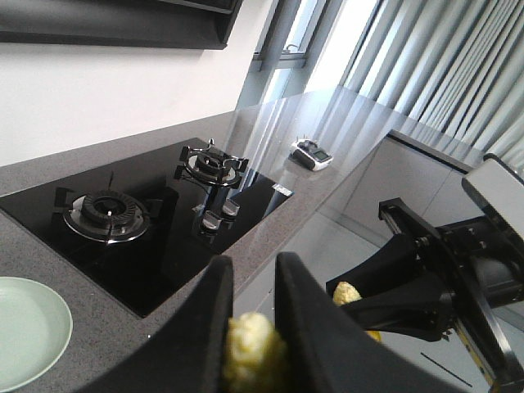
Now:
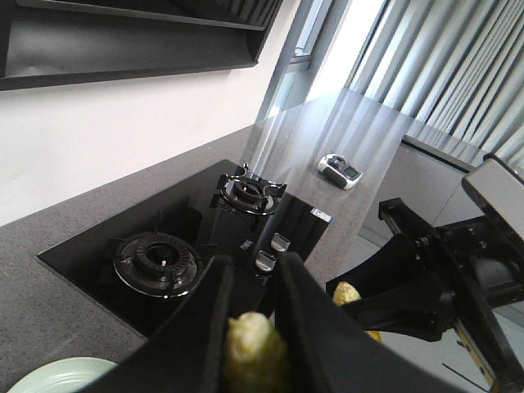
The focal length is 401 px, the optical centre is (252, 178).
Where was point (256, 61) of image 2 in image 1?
[225, 44]
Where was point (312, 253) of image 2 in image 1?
[264, 220]
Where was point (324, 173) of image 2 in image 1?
[295, 155]
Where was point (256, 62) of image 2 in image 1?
[225, 45]
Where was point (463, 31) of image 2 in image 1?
[455, 30]
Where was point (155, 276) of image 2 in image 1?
[99, 223]
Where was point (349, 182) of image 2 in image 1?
[317, 164]
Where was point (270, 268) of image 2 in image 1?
[216, 226]
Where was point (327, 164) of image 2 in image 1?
[297, 147]
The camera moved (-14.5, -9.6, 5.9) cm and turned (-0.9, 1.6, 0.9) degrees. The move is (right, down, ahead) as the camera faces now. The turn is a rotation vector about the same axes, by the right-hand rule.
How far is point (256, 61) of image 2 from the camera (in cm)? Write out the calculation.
In image 1: (225, 44)
Lens distortion: small
Without the rotation = (225, 44) rotated by (0.9, -1.6, -0.9) degrees = (211, 37)
Disparity in x = 211 - 256 = -45 px
Pixels from centre = 211 - 252 = -41 px
Depth = (focal length * move right - pixels from centre * move ahead) / disparity = (401 * (-14.5) - (-41) * 5.9) / (-45) = (-5814.5 - (-241.9)) / (-45) = -5572.6 / (-45) = 123.8 cm
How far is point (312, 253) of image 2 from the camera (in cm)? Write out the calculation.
In image 1: (264, 220)
Lens distortion: small
Without the rotation = (264, 220) rotated by (0.9, -1.6, -0.9) degrees = (253, 214)
Disparity in x = 253 - 312 = -59 px
Pixels from centre = 253 - 252 = 1 px
Depth = (focal length * move right - pixels from centre * move ahead) / disparity = (401 * (-14.5) - 1 * 5.9) / (-59) = (-5814.5 - 5.9) / (-59) = -5820.4 / (-59) = 98.7 cm
